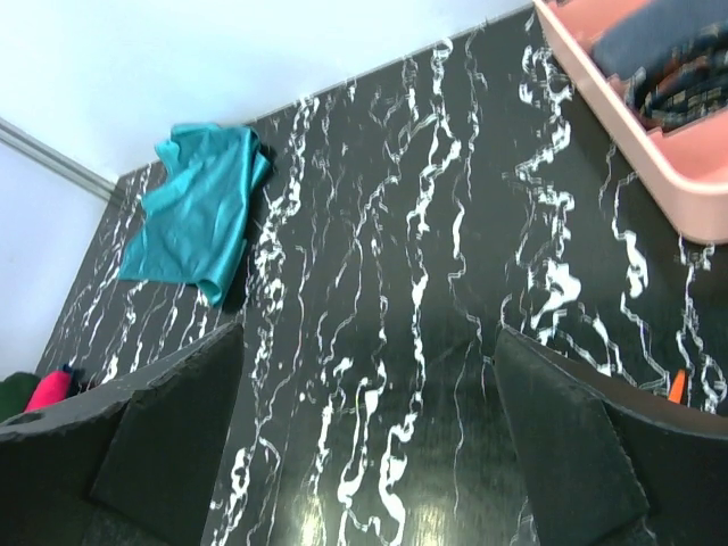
Q: Estimate the left/right move needed to align the gripper with the pink compartment tray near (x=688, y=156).
A. 22 centimeters to the right
B. 22 centimeters to the left
A: A
Q: Along the approach axis only, how far from the fingertips to the pink compartment tray?
A. 36 centimeters
B. 154 centimeters
C. 75 centimeters
D. 18 centimeters
A: D
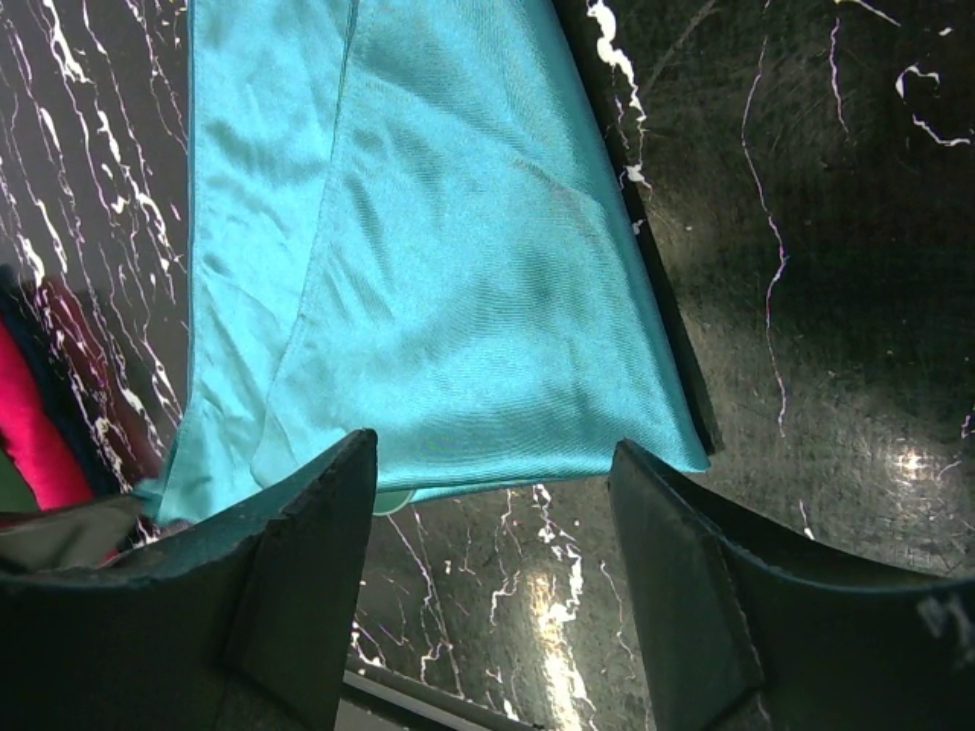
Q: Estimate the left/right move needed to align the gripper with the cloth near (x=418, y=270).
A. 3 centimeters to the left
B. 3 centimeters to the right
A: A
Q: Along the approach axis only, how far from the fingertips to the cloth near (x=418, y=270)?
A. 7 centimeters
B. 10 centimeters
C. 5 centimeters
A: B
